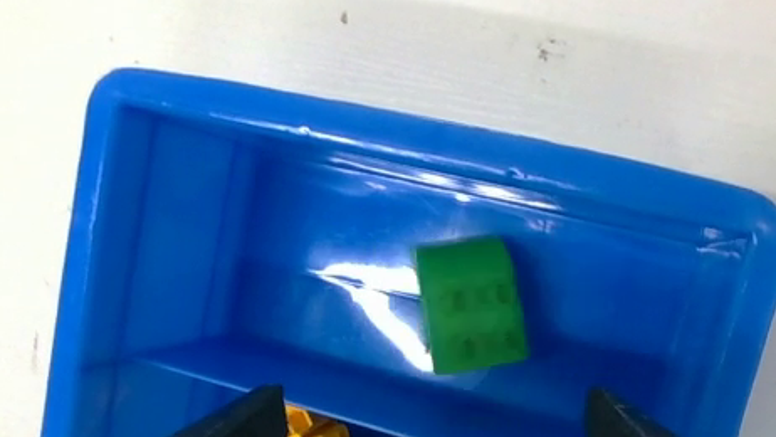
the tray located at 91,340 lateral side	Left
